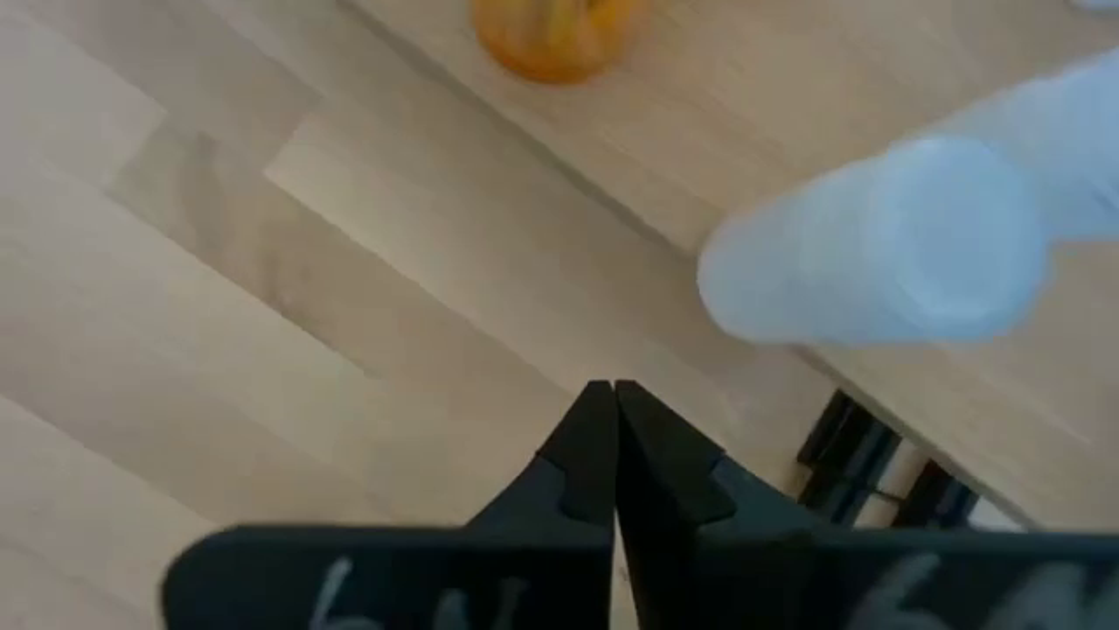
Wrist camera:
the white bottle near column 896, row 254 width (real) (meters): 0.029
the white bottle near column 896, row 254 span (meters): 0.062
